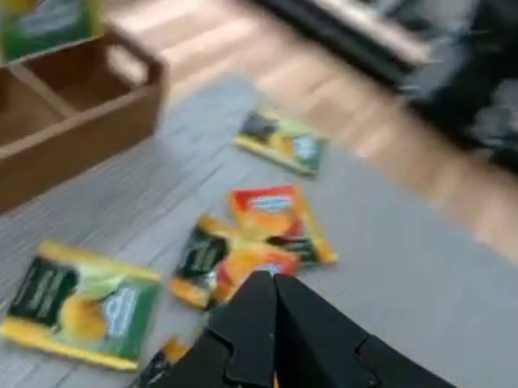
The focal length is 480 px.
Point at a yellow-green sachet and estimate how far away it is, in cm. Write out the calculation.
Location: (80, 304)
Edge pixels: (18, 287), (148, 325)
Size in the image = √((148 − 18)² + (325 − 287)²) = 135 px
True size ≈ 7.8 cm
Depth = focal length × true size ÷ size in the image = 480 × 7.8 ÷ 135 = 27.7 cm
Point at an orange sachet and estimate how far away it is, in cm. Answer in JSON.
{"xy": [268, 227], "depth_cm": 36.0}
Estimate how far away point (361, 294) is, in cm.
35.0
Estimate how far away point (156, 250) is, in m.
0.320
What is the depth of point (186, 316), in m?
0.295
